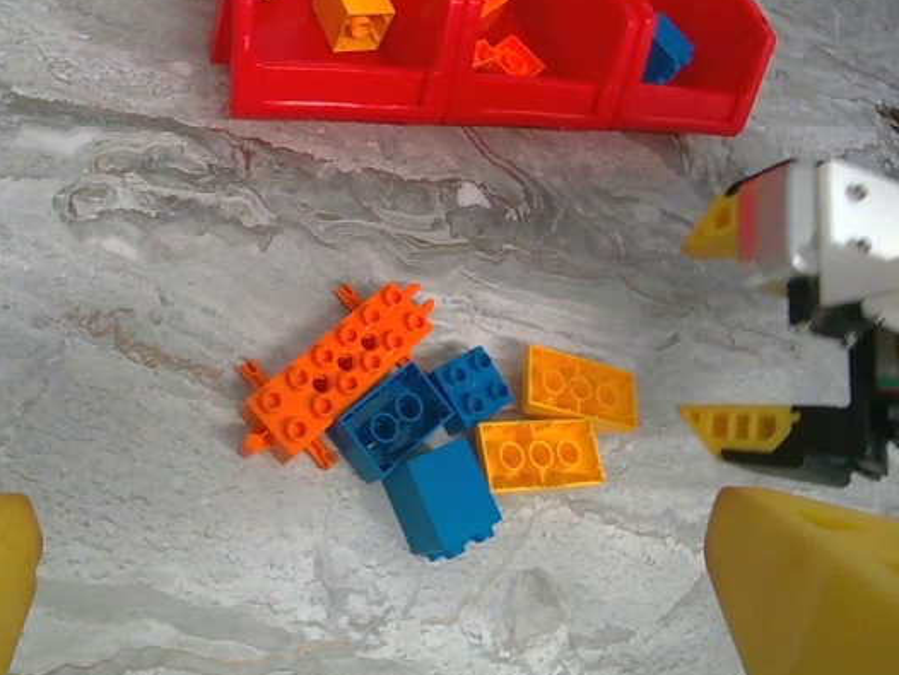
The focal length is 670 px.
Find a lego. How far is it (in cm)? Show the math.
Position in the image: (441, 498)
Opposite edges: (422, 453), (463, 549)
Size in pixels = √((463 - 422)² + (549 - 453)²) = 104 px
Physical size ≈ 4.2 cm
Depth = focal length · physical size / size in pixels = 670 · 4.2 / 104 = 27.1 cm
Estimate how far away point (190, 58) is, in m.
0.370
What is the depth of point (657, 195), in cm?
45.5
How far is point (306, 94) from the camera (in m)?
0.341
